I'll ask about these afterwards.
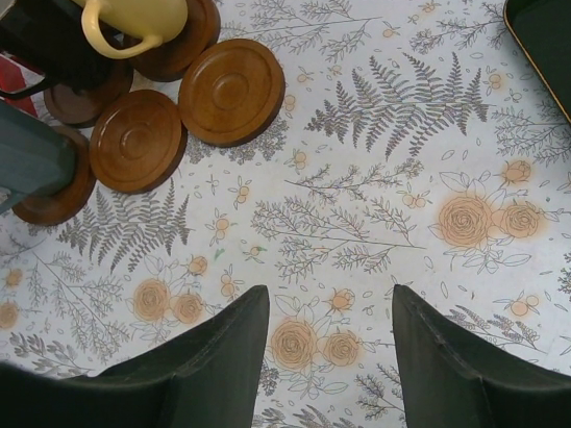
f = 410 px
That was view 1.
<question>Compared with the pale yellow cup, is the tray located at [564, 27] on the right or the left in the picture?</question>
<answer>Right</answer>
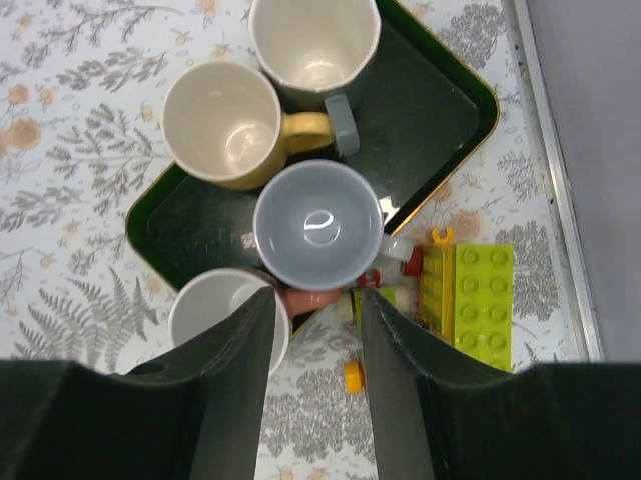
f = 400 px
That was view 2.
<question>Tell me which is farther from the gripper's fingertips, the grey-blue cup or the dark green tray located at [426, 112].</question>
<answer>The dark green tray</answer>
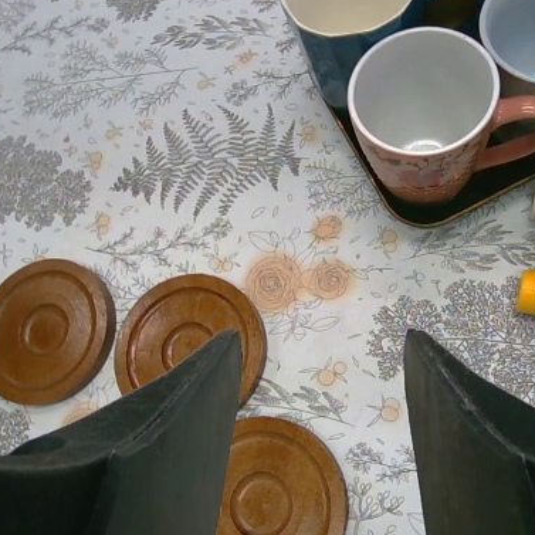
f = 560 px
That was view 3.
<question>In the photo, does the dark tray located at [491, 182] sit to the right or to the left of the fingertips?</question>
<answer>Right</answer>
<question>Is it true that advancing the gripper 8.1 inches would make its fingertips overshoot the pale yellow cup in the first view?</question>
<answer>Nope</answer>
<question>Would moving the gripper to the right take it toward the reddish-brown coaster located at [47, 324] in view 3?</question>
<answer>Nope</answer>
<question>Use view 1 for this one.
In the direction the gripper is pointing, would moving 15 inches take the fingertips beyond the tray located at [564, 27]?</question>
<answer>Yep</answer>
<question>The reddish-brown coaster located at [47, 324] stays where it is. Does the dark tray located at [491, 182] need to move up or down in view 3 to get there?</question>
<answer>Down</answer>
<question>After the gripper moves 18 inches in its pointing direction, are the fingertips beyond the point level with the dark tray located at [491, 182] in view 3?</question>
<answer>Yep</answer>
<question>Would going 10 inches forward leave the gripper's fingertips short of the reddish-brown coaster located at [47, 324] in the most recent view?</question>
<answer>Nope</answer>
